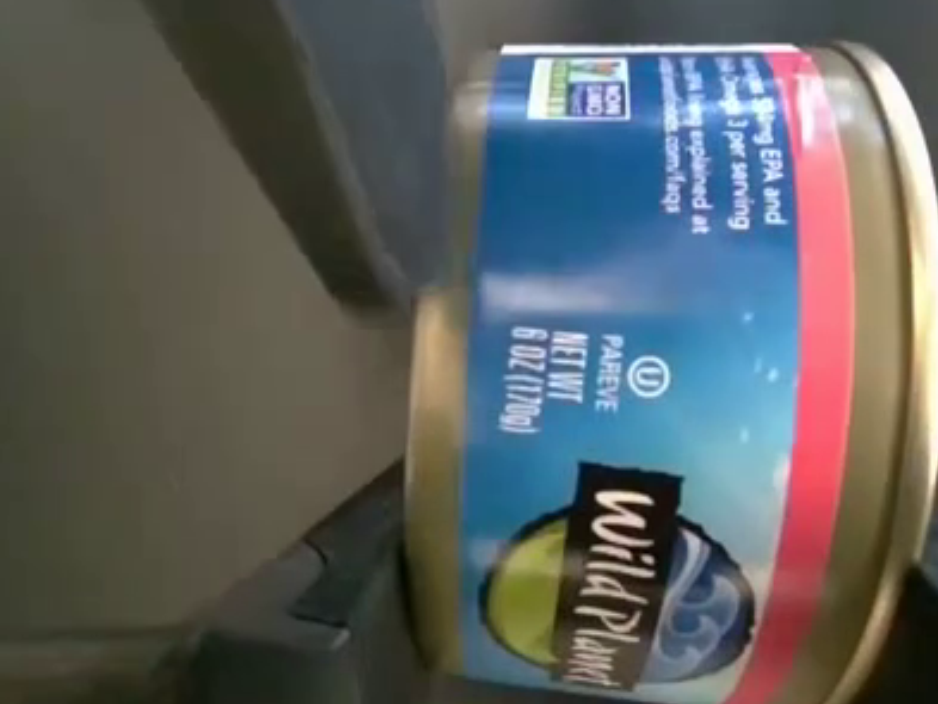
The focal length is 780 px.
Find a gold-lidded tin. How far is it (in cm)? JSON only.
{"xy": [898, 325], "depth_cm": 6.3}
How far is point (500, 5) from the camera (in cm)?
17.0
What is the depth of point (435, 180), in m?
0.060
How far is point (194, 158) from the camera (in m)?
0.166
